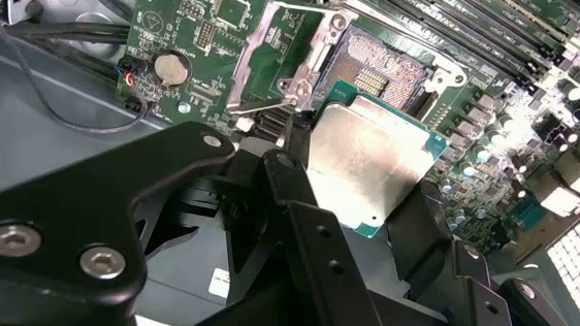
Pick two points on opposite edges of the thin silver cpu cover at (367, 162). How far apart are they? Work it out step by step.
True size ~ 4.3 cm
Edge pixels: (316, 124), (408, 193)
Apparent size = sqrt((408 - 316)**2 + (193 - 124)**2) = 115 px
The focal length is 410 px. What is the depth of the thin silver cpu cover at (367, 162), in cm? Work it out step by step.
Depth = focal length * true size / apparent size = 410 * 4.3 / 115 = 15.3 cm
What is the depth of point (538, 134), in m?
0.27
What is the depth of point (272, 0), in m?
0.23
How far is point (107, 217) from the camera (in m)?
0.07
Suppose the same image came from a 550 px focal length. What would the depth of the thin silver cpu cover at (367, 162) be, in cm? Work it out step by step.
Depth = focal length * true size / apparent size = 550 * 4.3 / 115 = 20.6 cm
